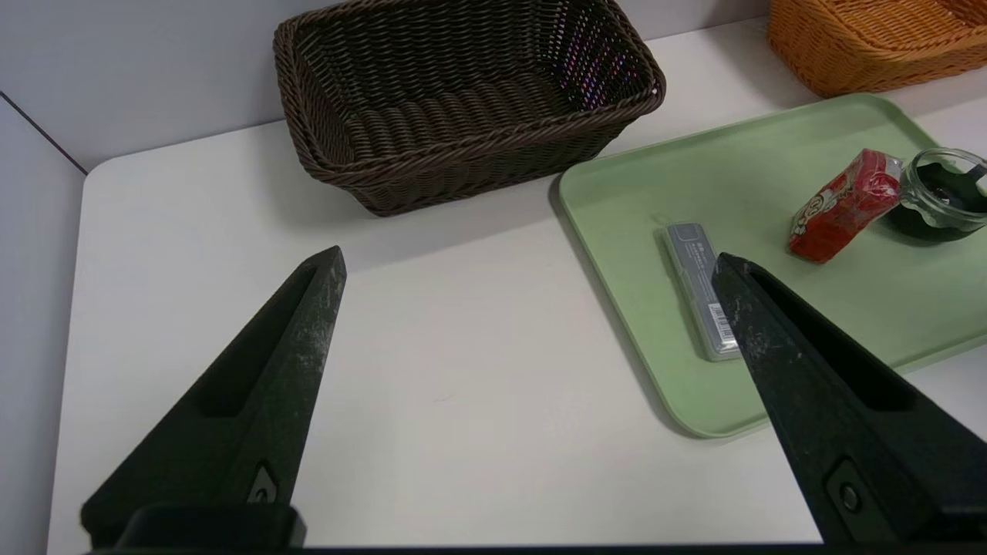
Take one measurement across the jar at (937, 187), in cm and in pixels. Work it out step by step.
Real span ≈ 8.2 cm
Opposite edges: (937, 148), (937, 242)
Apparent span = 242 − 148 = 94 px
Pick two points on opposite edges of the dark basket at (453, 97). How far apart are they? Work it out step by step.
Real span ≈ 30.3 cm
Opposite edges: (289, 127), (643, 43)
Apparent span = √((643 − 289)² + (127 − 43)²) = 364 px
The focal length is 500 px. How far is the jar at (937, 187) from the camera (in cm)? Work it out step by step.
Distance from the camera = focal length × real span ÷ apparent span = 500 × 8.2 ÷ 94 = 43.6 cm
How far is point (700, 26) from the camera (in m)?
0.598
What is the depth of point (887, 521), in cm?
6.9
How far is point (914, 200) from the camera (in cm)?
41.6
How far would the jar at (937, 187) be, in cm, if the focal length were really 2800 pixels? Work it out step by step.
Distance from the camera = focal length × real span ÷ apparent span = 2800 × 8.2 ÷ 94 = 244.3 cm
